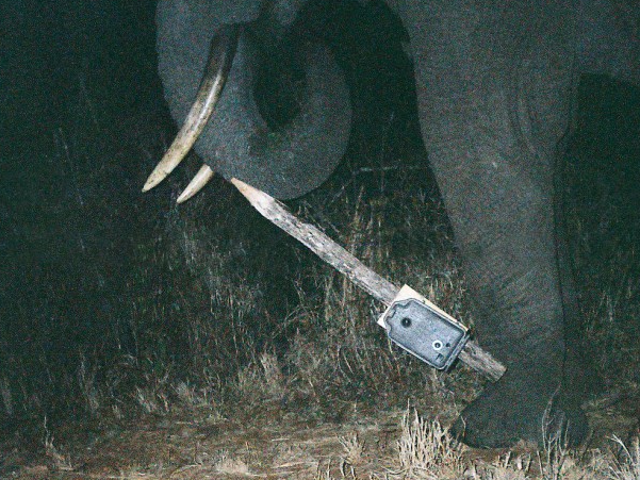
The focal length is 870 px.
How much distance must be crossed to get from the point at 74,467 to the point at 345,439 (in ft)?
4.26

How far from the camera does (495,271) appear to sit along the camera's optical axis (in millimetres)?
3919

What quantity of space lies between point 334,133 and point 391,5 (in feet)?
2.45

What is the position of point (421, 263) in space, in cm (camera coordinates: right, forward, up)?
(65, 558, -15)

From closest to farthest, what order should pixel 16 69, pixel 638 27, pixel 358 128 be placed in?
1. pixel 638 27
2. pixel 16 69
3. pixel 358 128

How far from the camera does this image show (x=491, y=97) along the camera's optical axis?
382 cm

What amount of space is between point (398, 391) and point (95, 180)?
8.02 ft

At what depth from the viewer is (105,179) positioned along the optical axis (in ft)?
19.1

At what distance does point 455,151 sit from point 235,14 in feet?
3.92

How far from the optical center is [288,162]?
14.4 ft

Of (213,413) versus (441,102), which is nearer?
(441,102)

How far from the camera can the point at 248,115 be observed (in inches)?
167

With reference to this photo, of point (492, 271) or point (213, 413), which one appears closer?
point (492, 271)

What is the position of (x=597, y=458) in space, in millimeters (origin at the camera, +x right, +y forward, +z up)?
(1137, 3550, -893)

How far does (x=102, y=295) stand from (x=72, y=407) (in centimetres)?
79

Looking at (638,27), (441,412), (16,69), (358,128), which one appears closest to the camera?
(638,27)

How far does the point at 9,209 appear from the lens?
5.59 m

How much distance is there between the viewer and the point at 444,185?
13.0 ft

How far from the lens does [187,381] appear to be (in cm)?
519

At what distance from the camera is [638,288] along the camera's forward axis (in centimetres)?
589

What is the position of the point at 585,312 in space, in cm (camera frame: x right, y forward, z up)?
(160, 525, -44)

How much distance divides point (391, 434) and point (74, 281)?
236 cm

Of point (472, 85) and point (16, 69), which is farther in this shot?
point (16, 69)
